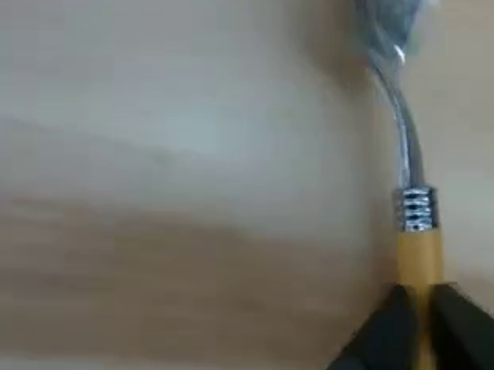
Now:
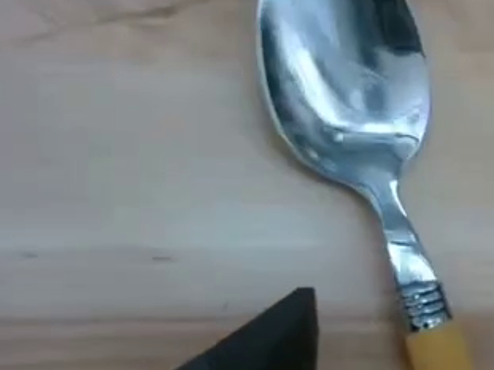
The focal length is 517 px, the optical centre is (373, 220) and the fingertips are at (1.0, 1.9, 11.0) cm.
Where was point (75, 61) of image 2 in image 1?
out of view
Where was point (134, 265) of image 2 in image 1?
[134, 156]
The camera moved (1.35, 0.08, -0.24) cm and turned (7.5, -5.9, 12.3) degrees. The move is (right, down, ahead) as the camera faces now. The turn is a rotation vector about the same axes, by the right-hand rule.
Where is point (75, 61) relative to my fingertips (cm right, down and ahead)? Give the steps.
Match in image 1: out of view, so can't triangulate
Depth ~ 11.4 cm
Right of the camera ~ -6.7 cm
Down from the camera ~ -3.6 cm
Offset = (right, down, depth) - fingertips = (-6.7, -3.6, 11.4) - (1.0, 1.9, 11.0) = (-7.7, -5.5, 0.4) cm
Between the fingers? no
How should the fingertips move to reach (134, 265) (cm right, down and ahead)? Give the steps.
Match in image 1: (134, 156)
Lens distortion: small
Corrected for the turn = (134, 156) rotated by (-7.5, 5.9, -12.3) degrees = (195, 269)
Parallax in x = 195 - 134 = 61 px
Pixels from centre = 195 - 373 = -178 px
Depth = (focal length * move right - pixels from centre * move ahead) / parallax = (517 * 1.35 - (-178) * (-0.24)) / 61 = (697.95 - 42.72) / 61 = 655.23 / 61 = 10.7 cm
Right of the camera = (x - centre x) * depth / focal length = (134 - 373) * 10.7 / 517 = -4.9 cm
Down from the camera = (y - centre y) * depth / focal length = (265 - 220) * 10.7 / 517 = 0.9 cm
Offset = (right, down, depth) - fingertips = (-4.9, 0.9, 10.7) - (1.0, 1.9, 11.0) = (-5.9, -1.0, -0.3) cm
Between the fingers? no
